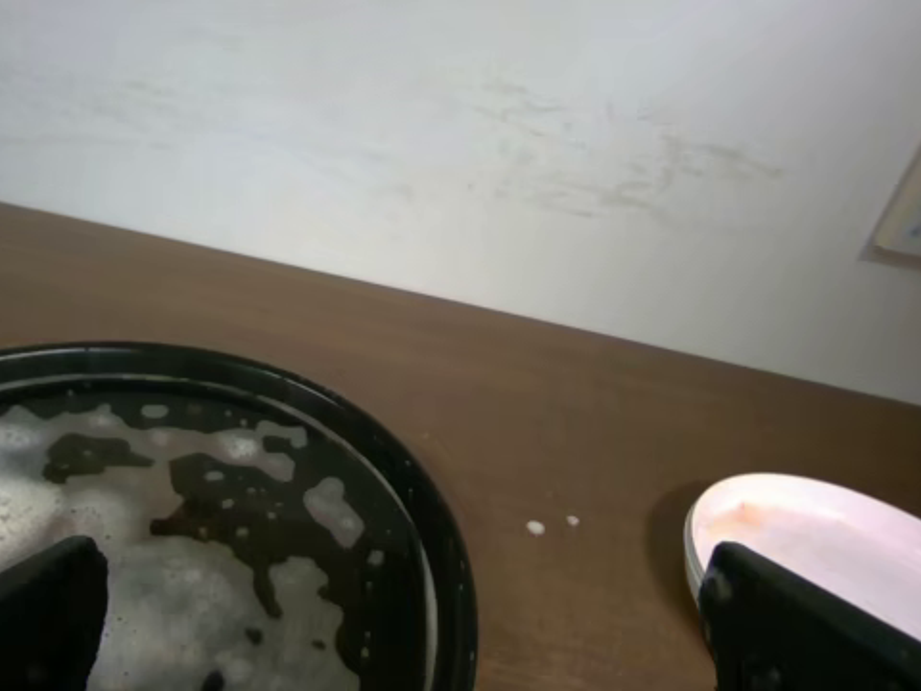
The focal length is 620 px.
[request] How deep is the white plate at (852, 544) relative to the fingertips, in the gripper's pointing direction in centimeters?
[reply] 22.7
[request] Where does the white plate at (852, 544) sit laterally compared with the fingertips in centimeters?
[reply] right: 27.9
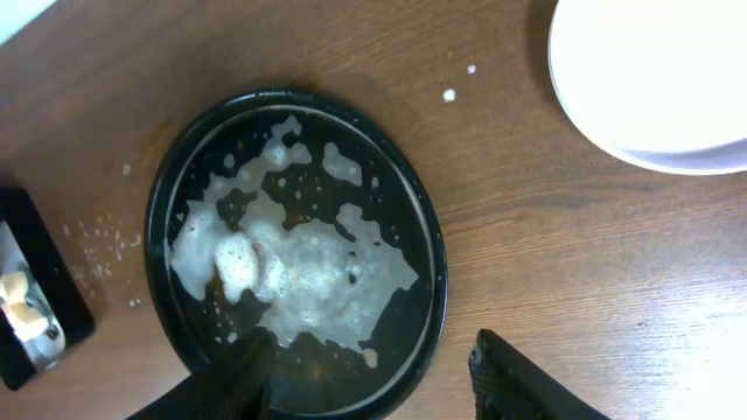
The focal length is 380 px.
[request] How deep is the white plate at (649, 56) relative to the fingertips, in the gripper's pointing direction in centimeters?
[reply] 22.1
[request] Where does the white plate at (649, 56) sit laterally compared with the fingertips in centimeters?
[reply] right: 20.0
